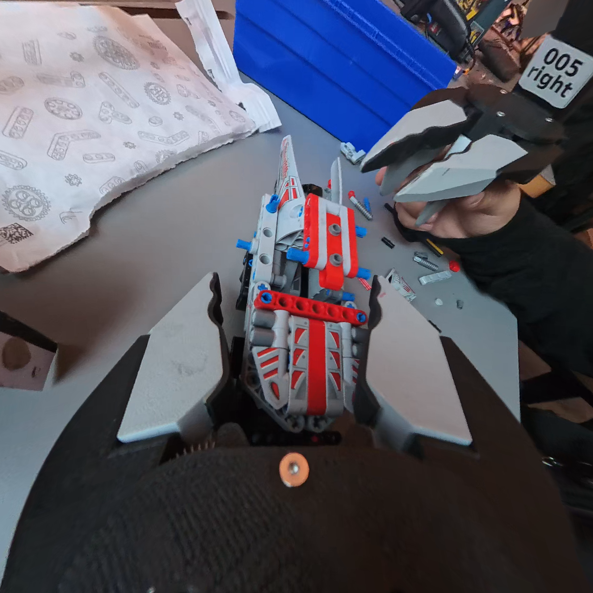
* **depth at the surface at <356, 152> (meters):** 0.344
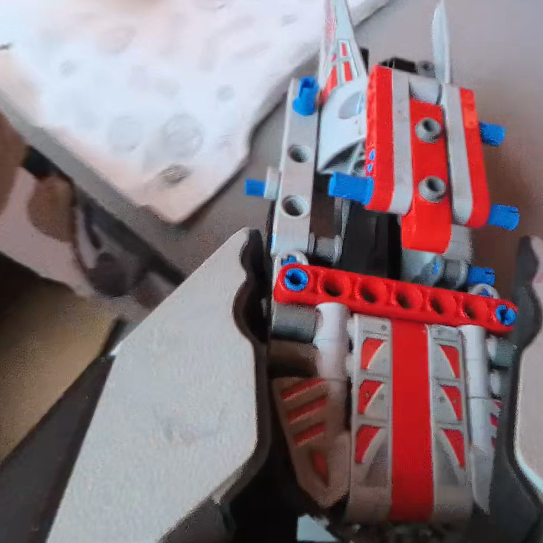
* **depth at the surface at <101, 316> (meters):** 0.225
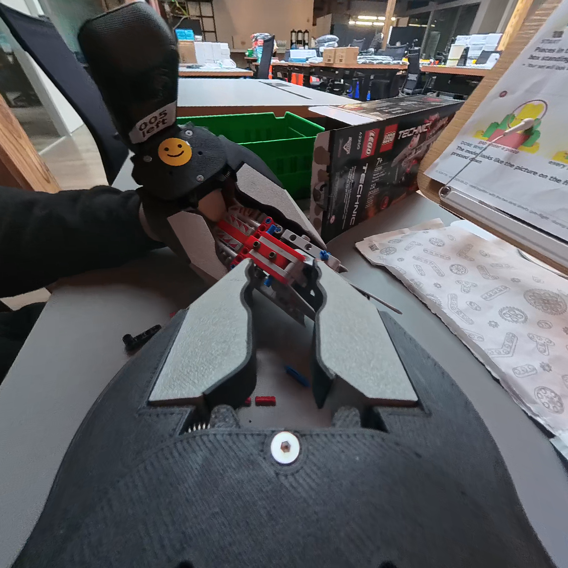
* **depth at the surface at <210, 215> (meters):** 0.218
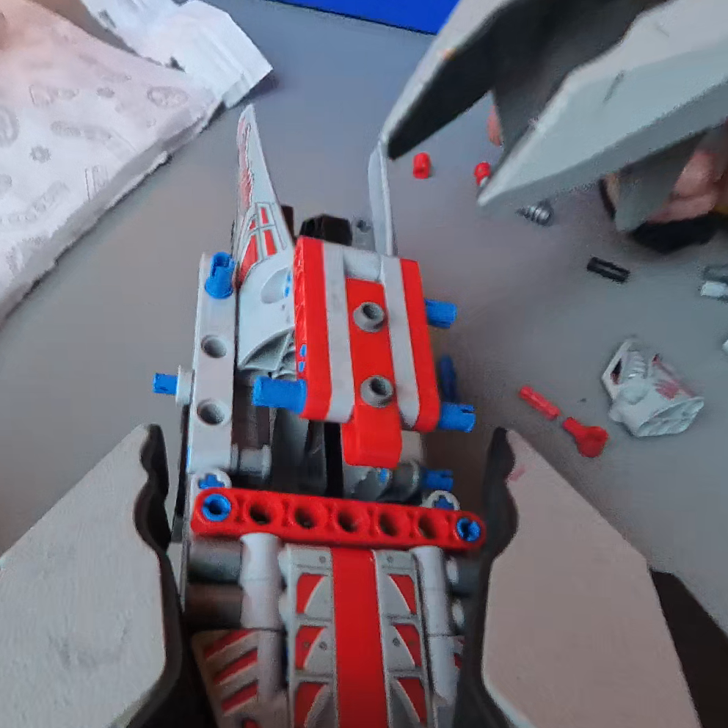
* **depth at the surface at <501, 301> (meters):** 0.248
